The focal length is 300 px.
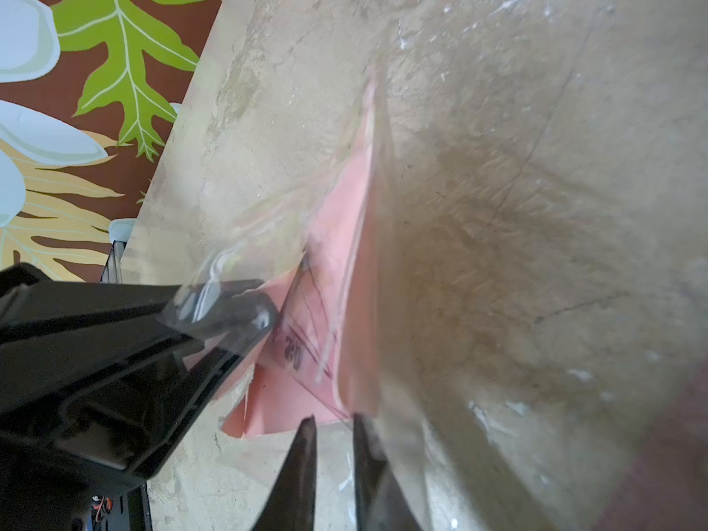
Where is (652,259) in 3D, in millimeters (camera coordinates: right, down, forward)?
(81, -2, 87)

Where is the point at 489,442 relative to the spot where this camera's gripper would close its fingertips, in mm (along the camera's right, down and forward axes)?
(51, 4, 7)

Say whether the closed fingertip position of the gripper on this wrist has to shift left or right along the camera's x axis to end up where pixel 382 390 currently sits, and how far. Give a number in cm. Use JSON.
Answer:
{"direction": "right", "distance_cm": 1.8}

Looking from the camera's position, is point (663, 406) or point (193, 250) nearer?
point (663, 406)

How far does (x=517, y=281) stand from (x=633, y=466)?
52 millimetres

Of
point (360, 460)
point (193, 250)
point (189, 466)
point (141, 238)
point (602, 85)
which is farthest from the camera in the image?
point (141, 238)

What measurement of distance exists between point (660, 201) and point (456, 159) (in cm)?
6.2

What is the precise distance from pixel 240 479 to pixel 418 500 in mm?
117

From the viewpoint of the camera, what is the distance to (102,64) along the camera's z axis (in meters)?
0.343

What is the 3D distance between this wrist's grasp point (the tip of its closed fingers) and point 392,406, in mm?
37

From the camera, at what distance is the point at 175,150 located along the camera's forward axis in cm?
35.4

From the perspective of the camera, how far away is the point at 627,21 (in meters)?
0.100

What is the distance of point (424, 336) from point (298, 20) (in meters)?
0.234

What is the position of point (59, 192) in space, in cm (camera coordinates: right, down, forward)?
(-41.0, -9.4, 38.2)

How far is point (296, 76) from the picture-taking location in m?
0.211

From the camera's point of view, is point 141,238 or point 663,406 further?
point 141,238

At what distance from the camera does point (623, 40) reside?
0.100 m

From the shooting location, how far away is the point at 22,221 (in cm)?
37.3

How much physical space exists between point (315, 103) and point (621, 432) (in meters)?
0.201

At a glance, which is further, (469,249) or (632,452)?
(469,249)

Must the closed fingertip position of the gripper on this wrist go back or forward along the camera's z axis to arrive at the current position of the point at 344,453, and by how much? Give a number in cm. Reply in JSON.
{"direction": "forward", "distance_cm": 4.0}

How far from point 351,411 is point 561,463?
7.4 cm

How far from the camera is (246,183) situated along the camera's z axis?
230 mm

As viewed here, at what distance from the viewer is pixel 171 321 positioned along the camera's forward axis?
92 millimetres

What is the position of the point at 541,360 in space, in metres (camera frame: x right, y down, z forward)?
(0.058, 0.028, 0.098)

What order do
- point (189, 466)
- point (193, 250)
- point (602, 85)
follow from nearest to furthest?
point (602, 85), point (189, 466), point (193, 250)

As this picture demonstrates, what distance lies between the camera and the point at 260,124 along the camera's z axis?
231 mm
